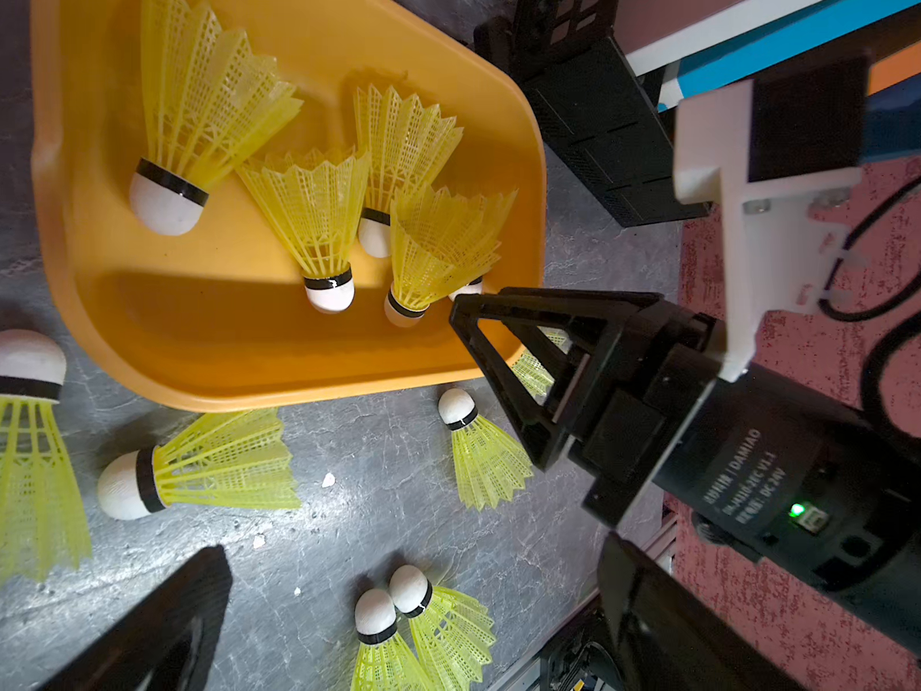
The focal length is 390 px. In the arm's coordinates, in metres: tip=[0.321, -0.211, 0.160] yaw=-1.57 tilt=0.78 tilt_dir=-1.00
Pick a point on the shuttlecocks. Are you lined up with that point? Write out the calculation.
Shuttlecocks: at (202, 461)
Spot straight below the gripper: (278, 457)
Gap right in the picture ≈ -0.025 m
Gap up in the picture ≈ -0.002 m
Picture right, in the arm's axes = (cos(yaw), sin(yaw)) = (cos(-1.57), sin(-1.57)) = (0.001, -1.000)
Picture up, in the arm's axes = (-sin(yaw), cos(yaw)) = (1.000, 0.001)
Move = gap right × picture right + gap up × picture up = -0.025 × (0.001, -1.000) + (-0.002) × (1.000, 0.001) = (-0.002, 0.025) m
New position = tip + move = (0.321, -0.211) + (-0.002, 0.025) = (0.319, -0.186) m
Length of the move = √((-0.002)² + 0.025²) = 0.025 m
Lined up (within 0.02 m)? 0.025 ≥ 0.02, so no
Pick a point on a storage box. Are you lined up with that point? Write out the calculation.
Storage box: at (65, 251)
Spot straight below the gripper: (278, 457)
Gap right in the picture ≈ -0.063 m
Gap up in the picture ≈ 0.074 m
Picture right, in the arm's axes = (cos(yaw), sin(yaw)) = (cos(-1.57), sin(-1.57)) = (0.001, -1.000)
Picture up, in the arm's axes = (-sin(yaw), cos(yaw)) = (1.000, 0.001)
Move = gap right × picture right + gap up × picture up = -0.063 × (0.001, -1.000) + 0.074 × (1.000, 0.001) = (0.074, 0.063) m
New position = tip + move = (0.321, -0.211) + (0.074, 0.063) = (0.395, -0.148) m
Length of the move = √(0.074² + 0.063²) = 0.097 m
Lined up (within 0.02 m)? 0.097 ≥ 0.02, so no
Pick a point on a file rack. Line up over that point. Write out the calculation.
File rack: at (603, 137)
Spot straight below the gripper: (278, 457)
Gap right in the picture ≈ 0.290 m
Gap up in the picture ≈ 0.198 m
Picture right, in the arm's axes = (cos(yaw), sin(yaw)) = (cos(-1.57), sin(-1.57)) = (0.001, -1.000)
Picture up, in the arm's axes = (-sin(yaw), cos(yaw)) = (1.000, 0.001)
Move = gap right × picture right + gap up × picture up = 0.290 × (0.001, -1.000) + 0.198 × (1.000, 0.001) = (0.198, -0.290) m
New position = tip + move = (0.321, -0.211) + (0.198, -0.290) = (0.519, -0.501) m
Length of the move = √(0.198² + (-0.290)²) = 0.351 m
Lined up already (within 0.02 m)? 0.351 ≥ 0.02, so no
